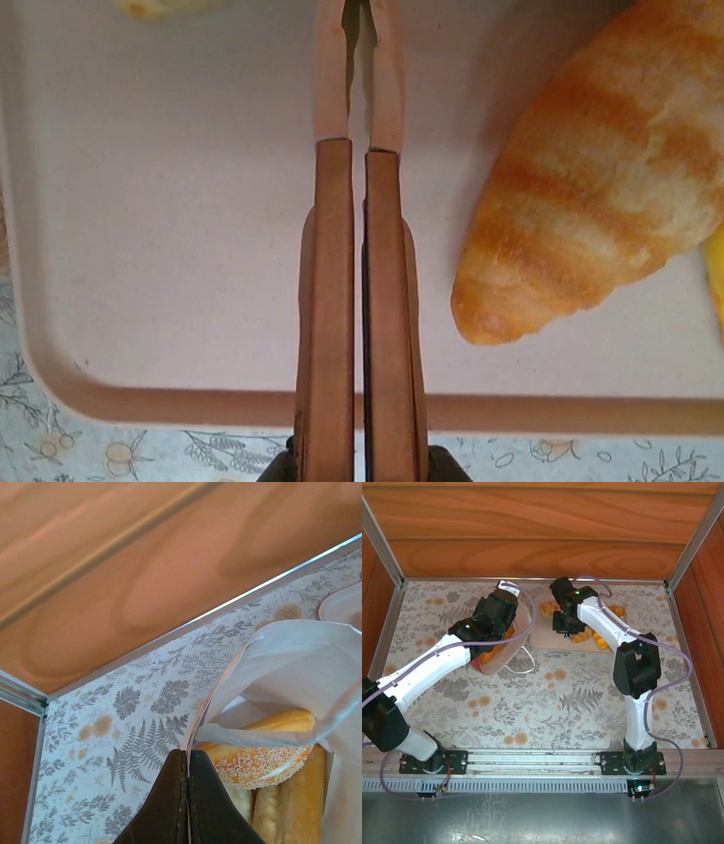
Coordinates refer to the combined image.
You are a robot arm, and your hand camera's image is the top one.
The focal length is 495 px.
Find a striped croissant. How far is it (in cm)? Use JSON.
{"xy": [613, 190], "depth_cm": 13.4}
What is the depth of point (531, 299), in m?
0.151
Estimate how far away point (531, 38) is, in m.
0.167
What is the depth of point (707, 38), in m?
0.135
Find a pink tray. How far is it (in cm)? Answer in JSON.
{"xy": [170, 253], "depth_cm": 18.5}
